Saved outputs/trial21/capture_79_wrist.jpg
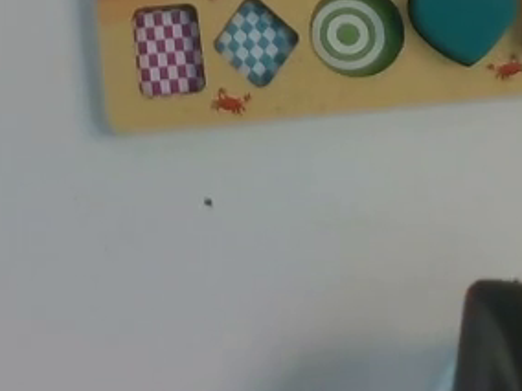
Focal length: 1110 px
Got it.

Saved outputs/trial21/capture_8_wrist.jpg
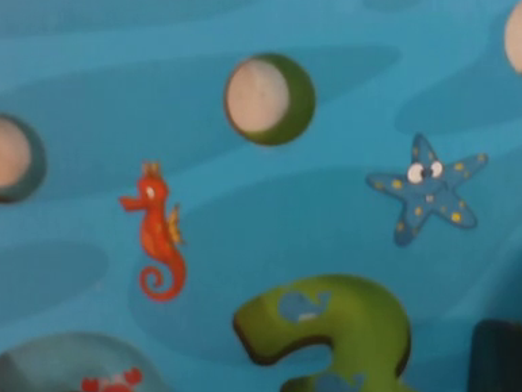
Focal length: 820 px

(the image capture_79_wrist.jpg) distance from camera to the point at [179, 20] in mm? 409 millimetres
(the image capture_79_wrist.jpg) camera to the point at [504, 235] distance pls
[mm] 422 millimetres
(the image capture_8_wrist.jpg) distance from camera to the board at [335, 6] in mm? 95 millimetres
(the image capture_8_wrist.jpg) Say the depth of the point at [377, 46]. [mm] 97 millimetres
